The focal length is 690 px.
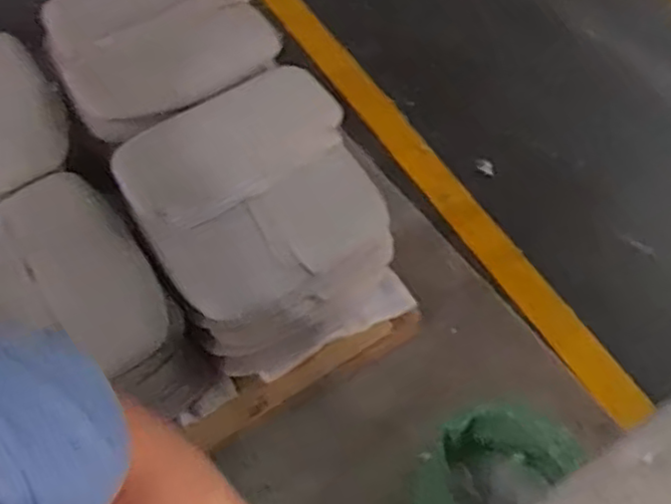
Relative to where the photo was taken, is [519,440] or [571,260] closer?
[519,440]

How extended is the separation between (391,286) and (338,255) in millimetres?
293

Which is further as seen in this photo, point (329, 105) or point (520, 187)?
point (520, 187)

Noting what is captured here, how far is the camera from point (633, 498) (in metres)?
0.72

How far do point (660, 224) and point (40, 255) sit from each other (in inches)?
62.43

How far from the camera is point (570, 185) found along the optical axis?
200.8 cm

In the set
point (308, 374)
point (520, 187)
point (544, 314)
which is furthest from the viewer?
point (520, 187)

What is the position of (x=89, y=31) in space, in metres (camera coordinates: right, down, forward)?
(-0.517, -0.463, 1.447)

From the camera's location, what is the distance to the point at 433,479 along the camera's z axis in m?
1.51

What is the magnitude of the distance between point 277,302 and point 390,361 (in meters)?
0.48

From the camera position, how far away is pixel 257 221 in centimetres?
134.0

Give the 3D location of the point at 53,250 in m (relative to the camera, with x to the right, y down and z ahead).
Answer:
(-0.528, -0.003, 1.290)

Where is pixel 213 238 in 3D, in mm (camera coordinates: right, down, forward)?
(-233, -26, 1319)

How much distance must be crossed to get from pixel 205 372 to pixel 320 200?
0.41 meters

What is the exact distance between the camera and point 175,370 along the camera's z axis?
1.27 m

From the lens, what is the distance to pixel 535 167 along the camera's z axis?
2.07 m

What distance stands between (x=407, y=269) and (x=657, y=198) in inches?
28.32

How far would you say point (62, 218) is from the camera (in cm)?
130.3

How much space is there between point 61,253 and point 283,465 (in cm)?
68.8

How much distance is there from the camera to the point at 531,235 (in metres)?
2.06

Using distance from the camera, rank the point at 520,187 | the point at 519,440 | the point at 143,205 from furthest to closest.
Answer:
the point at 520,187
the point at 143,205
the point at 519,440

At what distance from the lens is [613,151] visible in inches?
77.04
